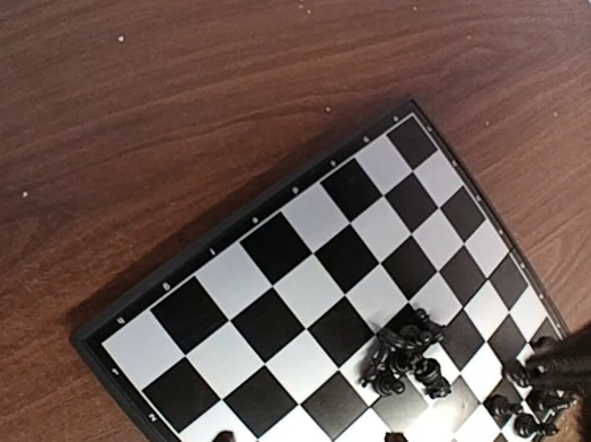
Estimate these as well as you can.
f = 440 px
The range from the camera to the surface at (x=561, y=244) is 350 mm.
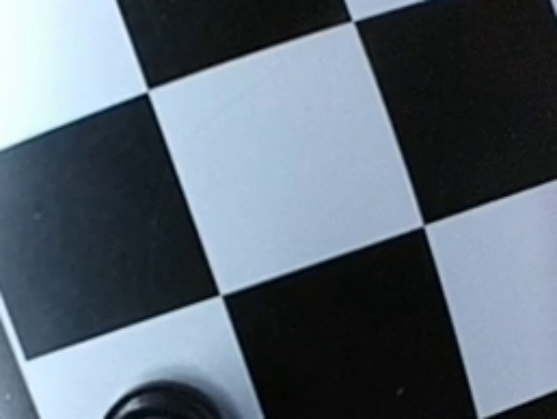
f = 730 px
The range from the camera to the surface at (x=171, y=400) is 101 mm.
